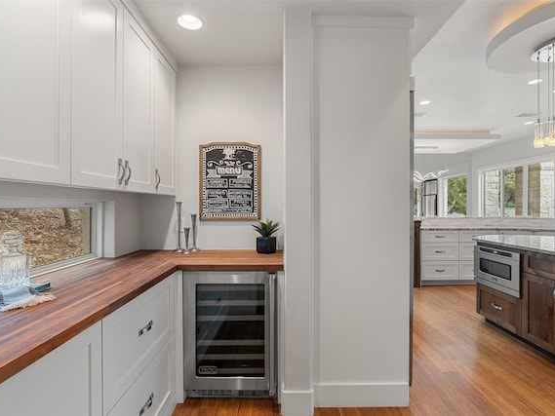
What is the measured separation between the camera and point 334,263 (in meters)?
2.04

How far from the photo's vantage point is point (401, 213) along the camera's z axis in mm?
2043

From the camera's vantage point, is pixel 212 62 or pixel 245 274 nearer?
pixel 245 274

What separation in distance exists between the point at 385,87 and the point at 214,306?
5.84 feet

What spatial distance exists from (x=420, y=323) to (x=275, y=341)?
6.94 ft

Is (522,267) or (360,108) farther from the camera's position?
(522,267)

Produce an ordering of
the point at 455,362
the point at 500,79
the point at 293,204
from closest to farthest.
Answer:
the point at 293,204 < the point at 455,362 < the point at 500,79

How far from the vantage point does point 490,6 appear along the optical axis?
7.34 feet

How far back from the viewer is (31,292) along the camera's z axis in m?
1.32

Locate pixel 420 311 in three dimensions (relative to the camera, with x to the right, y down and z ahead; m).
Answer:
(1.74, 1.25, 3.87)

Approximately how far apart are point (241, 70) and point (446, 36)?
1.73m

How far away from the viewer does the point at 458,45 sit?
279 cm

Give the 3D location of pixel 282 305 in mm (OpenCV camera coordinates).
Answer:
(32, 614, 2027)

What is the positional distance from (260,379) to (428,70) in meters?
3.28

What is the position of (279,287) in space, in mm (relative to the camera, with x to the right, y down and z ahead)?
(14, 507, 2043)

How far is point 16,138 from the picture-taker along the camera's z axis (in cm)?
110

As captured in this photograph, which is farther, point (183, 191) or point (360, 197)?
point (183, 191)

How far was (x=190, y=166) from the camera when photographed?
2790 millimetres

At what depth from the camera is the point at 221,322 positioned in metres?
2.10

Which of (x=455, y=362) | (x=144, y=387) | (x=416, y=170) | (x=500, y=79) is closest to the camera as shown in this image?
(x=144, y=387)

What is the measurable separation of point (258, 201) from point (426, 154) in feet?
22.5

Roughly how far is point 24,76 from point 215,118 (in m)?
1.70

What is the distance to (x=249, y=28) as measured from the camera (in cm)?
215
